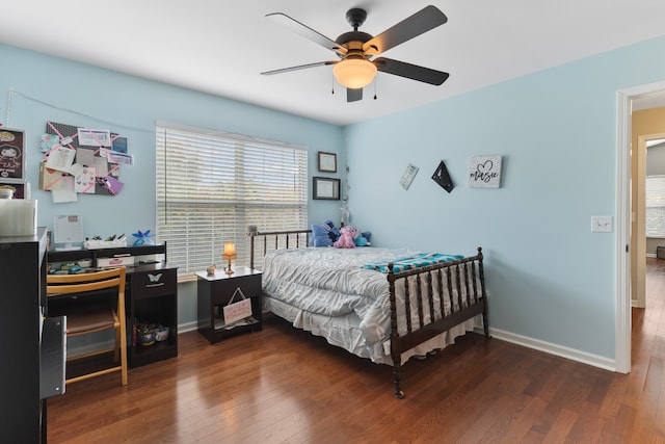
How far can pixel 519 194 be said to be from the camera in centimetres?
288

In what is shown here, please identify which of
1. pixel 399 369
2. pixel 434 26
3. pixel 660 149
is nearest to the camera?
pixel 434 26

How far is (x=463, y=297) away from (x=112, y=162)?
3195 millimetres

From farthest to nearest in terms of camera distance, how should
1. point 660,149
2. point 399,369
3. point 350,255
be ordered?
1. point 660,149
2. point 350,255
3. point 399,369

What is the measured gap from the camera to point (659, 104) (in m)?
3.41

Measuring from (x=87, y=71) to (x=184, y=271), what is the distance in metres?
1.87

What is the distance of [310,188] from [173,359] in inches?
95.5

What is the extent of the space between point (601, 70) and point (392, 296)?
2315mm

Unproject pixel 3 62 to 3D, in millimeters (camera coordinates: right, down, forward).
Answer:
(-2338, -1130, 2336)

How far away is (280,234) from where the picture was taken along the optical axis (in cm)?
389

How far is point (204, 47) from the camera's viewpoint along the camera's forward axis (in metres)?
2.36

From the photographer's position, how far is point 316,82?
2965mm

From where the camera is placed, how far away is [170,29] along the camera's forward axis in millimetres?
2139

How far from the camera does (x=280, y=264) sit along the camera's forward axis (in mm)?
3260

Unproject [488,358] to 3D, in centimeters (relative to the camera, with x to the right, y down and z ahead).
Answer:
(125, 109, 262)

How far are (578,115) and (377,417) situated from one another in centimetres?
265

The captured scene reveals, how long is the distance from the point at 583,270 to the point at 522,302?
54 cm

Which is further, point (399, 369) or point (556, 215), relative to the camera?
point (556, 215)

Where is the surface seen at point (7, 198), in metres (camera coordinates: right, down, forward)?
(-0.89, -0.07, 0.90)

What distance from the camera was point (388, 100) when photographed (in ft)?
11.3

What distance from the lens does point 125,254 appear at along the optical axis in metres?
2.68

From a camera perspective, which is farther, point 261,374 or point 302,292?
point 302,292

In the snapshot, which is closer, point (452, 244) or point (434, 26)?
point (434, 26)
